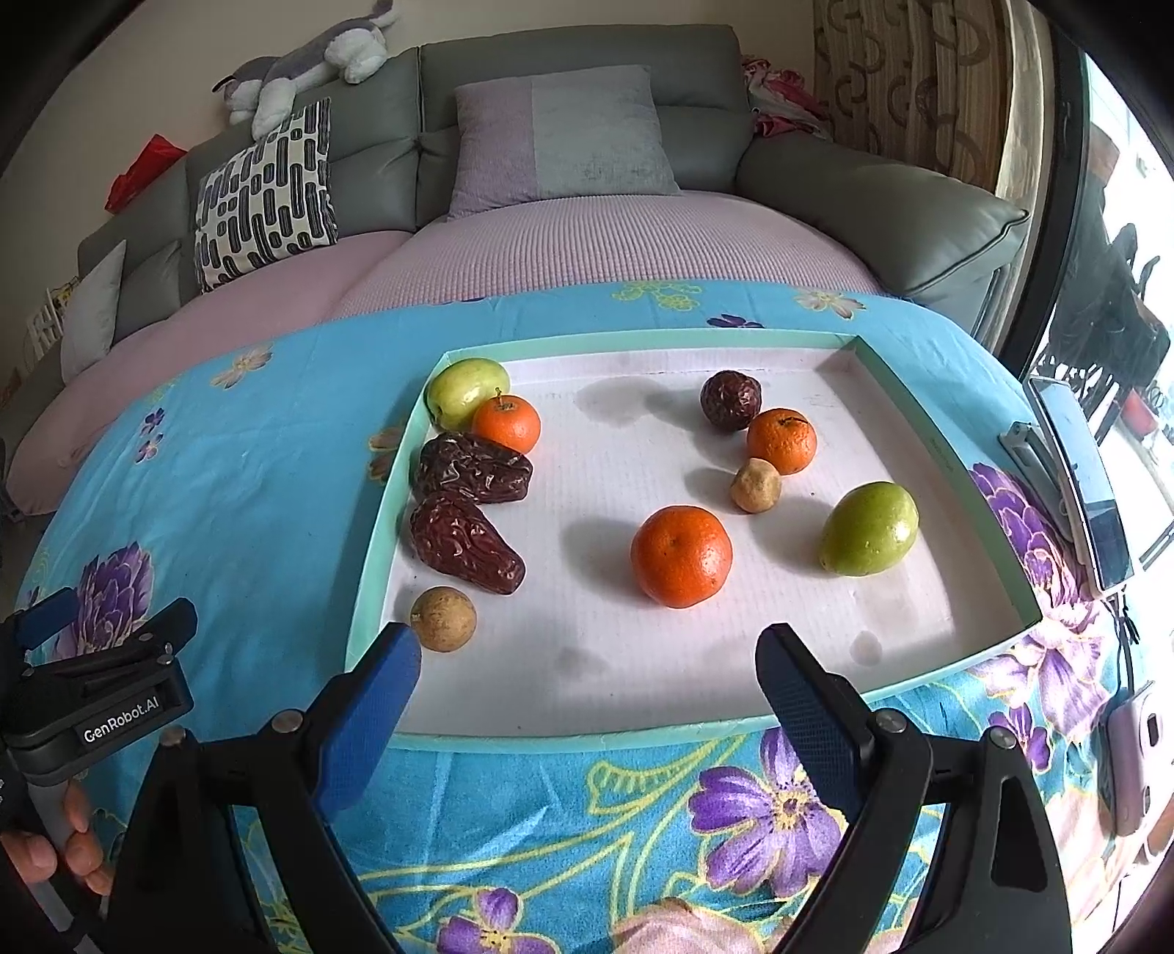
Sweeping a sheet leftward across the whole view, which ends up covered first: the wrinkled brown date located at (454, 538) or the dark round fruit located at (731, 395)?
the dark round fruit
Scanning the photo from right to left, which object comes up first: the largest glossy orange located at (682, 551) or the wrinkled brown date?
the largest glossy orange
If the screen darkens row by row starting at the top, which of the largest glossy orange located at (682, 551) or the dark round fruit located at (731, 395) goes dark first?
the dark round fruit
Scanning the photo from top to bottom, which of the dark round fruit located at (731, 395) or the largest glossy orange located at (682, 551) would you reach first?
the dark round fruit
